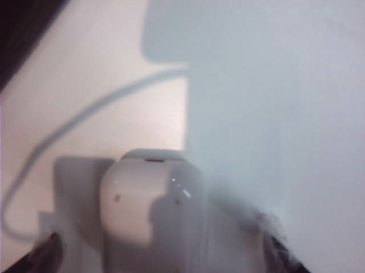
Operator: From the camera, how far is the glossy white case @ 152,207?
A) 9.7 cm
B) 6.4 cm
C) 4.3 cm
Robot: A)
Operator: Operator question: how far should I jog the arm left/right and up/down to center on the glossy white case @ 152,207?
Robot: 0.3 cm left, 0.8 cm up
